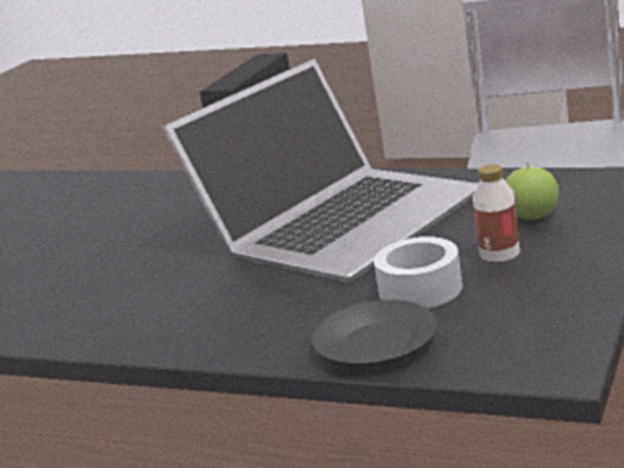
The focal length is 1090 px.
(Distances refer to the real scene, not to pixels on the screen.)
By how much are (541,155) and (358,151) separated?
1.25 m

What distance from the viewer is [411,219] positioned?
154.3cm

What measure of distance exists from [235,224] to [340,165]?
23.9cm

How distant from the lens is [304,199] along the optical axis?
165.5cm

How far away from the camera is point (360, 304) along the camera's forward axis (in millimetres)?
1316

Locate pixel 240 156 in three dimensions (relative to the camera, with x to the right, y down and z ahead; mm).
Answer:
(-105, -113, 1600)

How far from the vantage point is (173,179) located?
1909mm

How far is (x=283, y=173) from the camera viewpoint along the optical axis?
1642mm

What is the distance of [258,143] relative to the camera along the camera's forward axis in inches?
64.07

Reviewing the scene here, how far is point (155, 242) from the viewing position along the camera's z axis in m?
1.66

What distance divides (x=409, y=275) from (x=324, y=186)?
417mm

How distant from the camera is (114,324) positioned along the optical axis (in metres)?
1.42

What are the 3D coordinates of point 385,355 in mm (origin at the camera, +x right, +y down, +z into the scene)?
(82, 136, 1223)

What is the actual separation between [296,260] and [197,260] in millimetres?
167

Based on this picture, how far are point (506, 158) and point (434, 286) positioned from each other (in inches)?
65.42

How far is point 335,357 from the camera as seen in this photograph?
1215 mm

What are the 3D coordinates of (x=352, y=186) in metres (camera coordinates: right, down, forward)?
(0.063, -0.075, 1.699)
